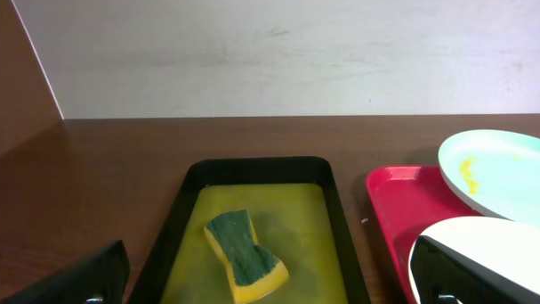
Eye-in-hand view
- viewer distance to the spot at pixel (511, 37): 52 cm
- lens-to-spot at pixel (294, 46) distance: 56 cm
- camera depth of the spot at pixel (455, 96): 58 cm
